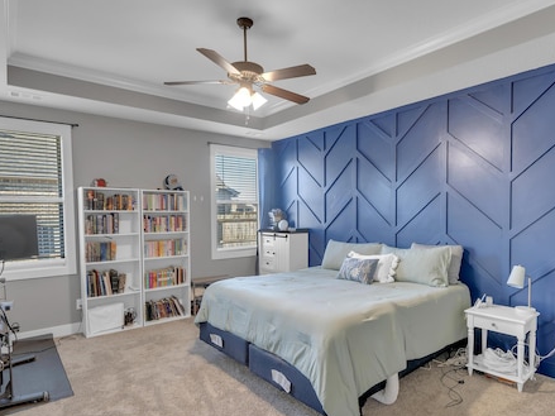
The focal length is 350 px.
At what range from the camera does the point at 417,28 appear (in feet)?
8.84

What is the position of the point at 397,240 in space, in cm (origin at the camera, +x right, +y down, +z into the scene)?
(139, 38, 393)

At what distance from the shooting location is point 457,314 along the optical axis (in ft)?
9.71

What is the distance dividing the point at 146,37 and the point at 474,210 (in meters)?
3.24

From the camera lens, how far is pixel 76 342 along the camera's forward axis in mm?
3916

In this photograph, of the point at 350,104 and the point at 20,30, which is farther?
the point at 350,104

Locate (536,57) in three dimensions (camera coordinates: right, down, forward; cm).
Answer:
(198, -115, 252)

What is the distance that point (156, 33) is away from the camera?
2.96 metres

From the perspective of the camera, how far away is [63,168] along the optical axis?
166 inches

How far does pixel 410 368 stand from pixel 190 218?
11.4 feet

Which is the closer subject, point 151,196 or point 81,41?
point 81,41

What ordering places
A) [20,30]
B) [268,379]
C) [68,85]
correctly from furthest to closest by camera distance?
1. [68,85]
2. [20,30]
3. [268,379]

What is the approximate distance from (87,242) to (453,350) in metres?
4.02

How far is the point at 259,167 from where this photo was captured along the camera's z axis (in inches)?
224

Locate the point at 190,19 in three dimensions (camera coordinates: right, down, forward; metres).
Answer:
(-0.62, -1.37, 2.71)

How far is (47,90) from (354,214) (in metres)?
3.46

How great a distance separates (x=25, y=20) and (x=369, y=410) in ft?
12.1

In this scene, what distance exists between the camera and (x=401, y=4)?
2406mm

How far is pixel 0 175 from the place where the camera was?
399cm

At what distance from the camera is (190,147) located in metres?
5.06

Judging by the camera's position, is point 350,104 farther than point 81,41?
Yes

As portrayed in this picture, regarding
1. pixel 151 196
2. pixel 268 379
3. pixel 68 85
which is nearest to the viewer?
pixel 268 379

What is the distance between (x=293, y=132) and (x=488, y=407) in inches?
157
